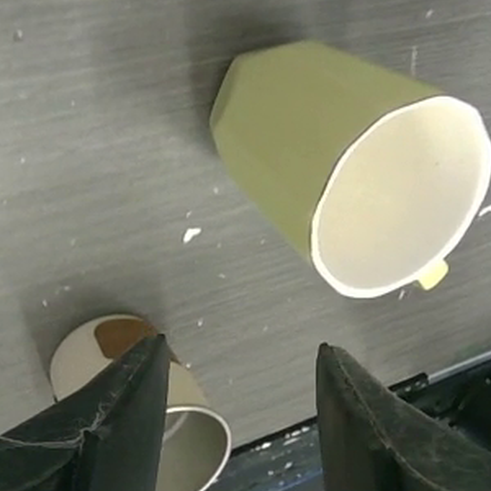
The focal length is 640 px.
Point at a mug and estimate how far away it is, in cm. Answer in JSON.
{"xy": [367, 164], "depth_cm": 26.2}
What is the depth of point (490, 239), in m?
0.472
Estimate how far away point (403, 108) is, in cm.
21.2
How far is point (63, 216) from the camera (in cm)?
30.1
